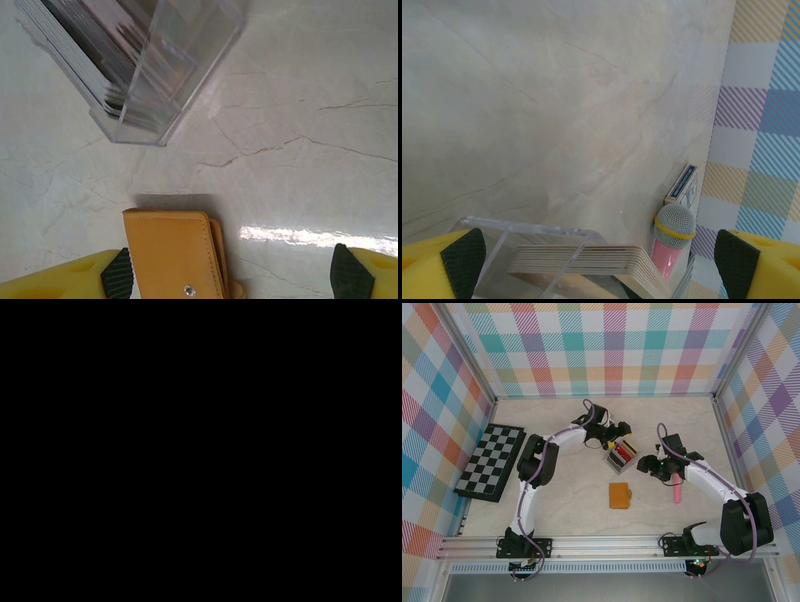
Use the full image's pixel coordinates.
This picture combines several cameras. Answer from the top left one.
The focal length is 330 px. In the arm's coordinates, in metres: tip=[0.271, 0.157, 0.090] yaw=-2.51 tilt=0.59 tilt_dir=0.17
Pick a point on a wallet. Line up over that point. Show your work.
Wallet: pixel (176, 267)
Where the gripper would land: (317, 182)
Offset right in the picture ≈ -0.084 m
Offset up in the picture ≈ -0.067 m
Picture right, in the arm's axes = (cos(yaw), sin(yaw)) = (cos(-2.51), sin(-2.51)) = (-0.807, -0.590)
Picture up, in the arm's axes = (-sin(yaw), cos(yaw)) = (0.590, -0.807)
Move = offset right × picture right + offset up × picture up = -0.084 × (-0.807, -0.590) + (-0.067) × (0.590, -0.807) = (0.028, 0.104) m
Goal = tip + move = (0.271, 0.157) + (0.028, 0.104) = (0.299, 0.261) m
Length of the move = √(0.028² + 0.104²) = 0.108 m
Lined up to begin with (within 0.02 m)? 0.108 ≥ 0.02, so no
